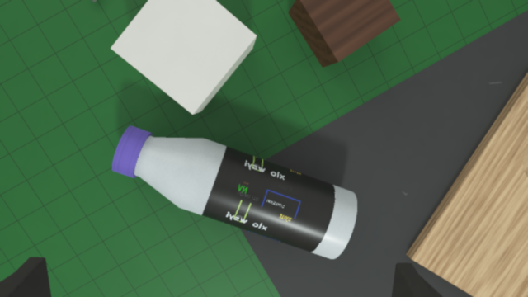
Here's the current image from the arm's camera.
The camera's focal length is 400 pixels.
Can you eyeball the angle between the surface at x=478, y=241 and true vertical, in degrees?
90
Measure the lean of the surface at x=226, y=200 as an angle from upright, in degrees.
79
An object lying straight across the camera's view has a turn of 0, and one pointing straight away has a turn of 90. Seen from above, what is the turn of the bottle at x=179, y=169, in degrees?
21
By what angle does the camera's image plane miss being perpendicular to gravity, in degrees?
8
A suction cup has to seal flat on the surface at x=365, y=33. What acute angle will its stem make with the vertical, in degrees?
0
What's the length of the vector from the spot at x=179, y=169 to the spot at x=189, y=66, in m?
0.06
